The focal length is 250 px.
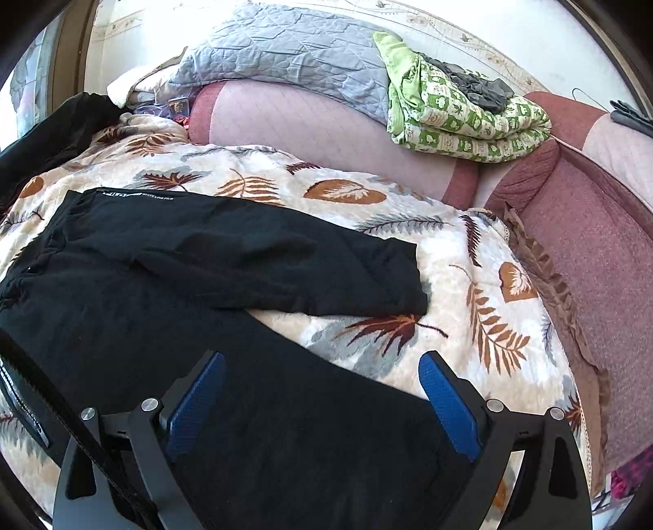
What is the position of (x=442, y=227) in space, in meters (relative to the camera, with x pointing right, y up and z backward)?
(0.218, 0.098, -0.413)

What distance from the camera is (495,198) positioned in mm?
541

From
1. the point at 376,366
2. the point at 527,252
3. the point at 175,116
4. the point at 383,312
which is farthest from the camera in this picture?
the point at 175,116

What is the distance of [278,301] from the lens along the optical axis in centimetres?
22.2

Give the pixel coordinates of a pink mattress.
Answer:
[591,265]

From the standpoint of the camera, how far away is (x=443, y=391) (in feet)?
0.278

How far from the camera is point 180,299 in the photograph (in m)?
0.196

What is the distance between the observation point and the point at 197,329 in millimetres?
182

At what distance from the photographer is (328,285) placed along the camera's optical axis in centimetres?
25.2

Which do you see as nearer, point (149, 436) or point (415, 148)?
point (149, 436)

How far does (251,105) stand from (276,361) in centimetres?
58.3

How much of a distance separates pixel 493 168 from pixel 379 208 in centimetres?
42.0

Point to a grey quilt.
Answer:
(285, 53)

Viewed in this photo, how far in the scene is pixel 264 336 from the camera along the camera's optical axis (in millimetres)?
196

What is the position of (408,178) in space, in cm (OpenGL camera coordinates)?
(21.0, 24.9, -54.9)

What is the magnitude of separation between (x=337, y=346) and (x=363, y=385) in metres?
0.044

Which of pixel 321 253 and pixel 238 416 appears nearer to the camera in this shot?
pixel 238 416

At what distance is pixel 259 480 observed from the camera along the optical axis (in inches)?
4.62

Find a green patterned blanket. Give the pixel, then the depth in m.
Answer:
(460, 114), 0.363 m

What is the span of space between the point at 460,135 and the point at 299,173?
36.8 cm
